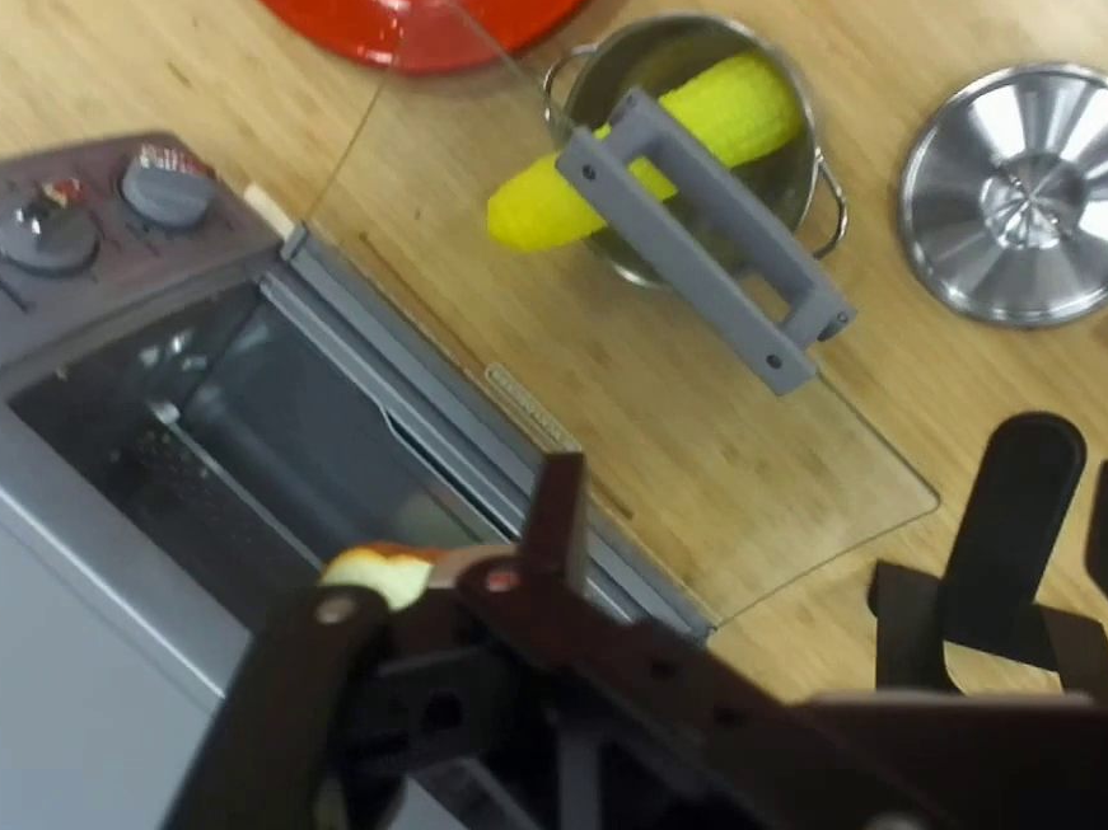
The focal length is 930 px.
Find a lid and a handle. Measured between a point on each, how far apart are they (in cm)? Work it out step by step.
Lid: at (1037, 183), depth ≈ 42.5 cm
Handle: at (579, 50), depth ≈ 45.9 cm
Gap in the image plane ≈ 22.4 cm
Depth gap = 45.9 - 42.5 = 3.4 cm
Total distance = √(gap in the image plane² + depth gap²) = √(22.4² + 3.4²) = 22.7 cm
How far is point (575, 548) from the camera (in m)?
0.13
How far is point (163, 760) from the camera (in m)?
0.34
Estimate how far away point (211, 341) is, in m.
0.47
